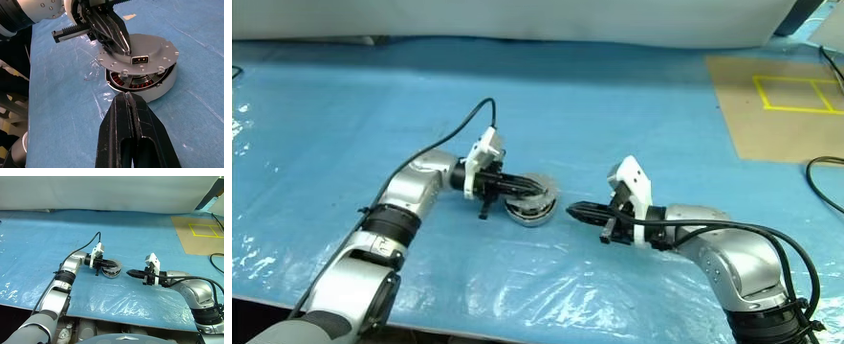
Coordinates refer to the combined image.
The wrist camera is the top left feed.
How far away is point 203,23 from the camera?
0.225 meters

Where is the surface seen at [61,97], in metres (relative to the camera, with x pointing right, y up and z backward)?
(-0.087, -0.022, -0.240)

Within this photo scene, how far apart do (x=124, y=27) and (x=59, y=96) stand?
170 mm

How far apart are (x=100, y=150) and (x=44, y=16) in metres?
0.207

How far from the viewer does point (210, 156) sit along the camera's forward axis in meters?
0.123

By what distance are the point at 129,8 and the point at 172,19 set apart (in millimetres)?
130

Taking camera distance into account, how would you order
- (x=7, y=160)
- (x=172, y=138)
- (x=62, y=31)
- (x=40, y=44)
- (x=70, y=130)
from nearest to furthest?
(x=172, y=138), (x=62, y=31), (x=70, y=130), (x=7, y=160), (x=40, y=44)

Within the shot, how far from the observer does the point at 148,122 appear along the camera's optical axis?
6.5 centimetres

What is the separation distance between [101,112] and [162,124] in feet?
0.433

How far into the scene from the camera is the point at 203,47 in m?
0.196

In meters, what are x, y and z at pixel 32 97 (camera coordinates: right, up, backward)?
(-0.157, -0.025, -0.272)

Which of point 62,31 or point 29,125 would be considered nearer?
point 62,31

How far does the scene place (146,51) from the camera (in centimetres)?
14.0

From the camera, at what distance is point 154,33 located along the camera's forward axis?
9.94 inches

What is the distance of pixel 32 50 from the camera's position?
16.47 inches

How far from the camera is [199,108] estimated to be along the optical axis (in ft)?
0.493

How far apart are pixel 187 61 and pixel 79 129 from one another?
176 millimetres

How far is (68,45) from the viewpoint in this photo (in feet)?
1.138

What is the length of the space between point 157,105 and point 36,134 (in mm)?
185

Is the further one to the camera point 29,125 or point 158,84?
point 29,125

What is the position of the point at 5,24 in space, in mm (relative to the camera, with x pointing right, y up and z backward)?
(-147, 85, -188)

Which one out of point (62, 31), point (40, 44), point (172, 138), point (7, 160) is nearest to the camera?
point (172, 138)
